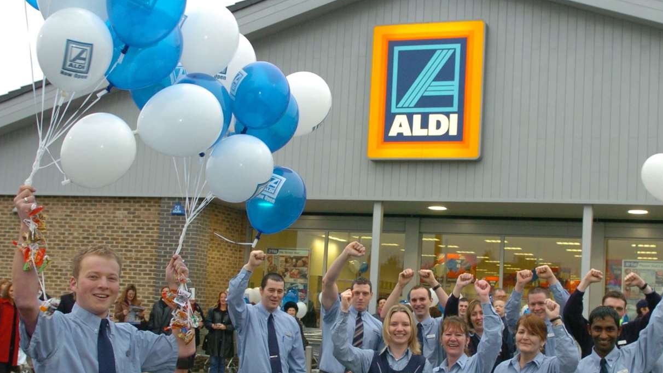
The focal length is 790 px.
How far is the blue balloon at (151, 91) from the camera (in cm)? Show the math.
Opposite edges: (133, 101), (186, 73)
Real size ≈ 42.4 cm
Apparent size = √((186 - 133)² + (101 - 73)²) = 60 px
Depth = focal length · real size / apparent size = 790 · 42.4 / 60 = 558.3 cm
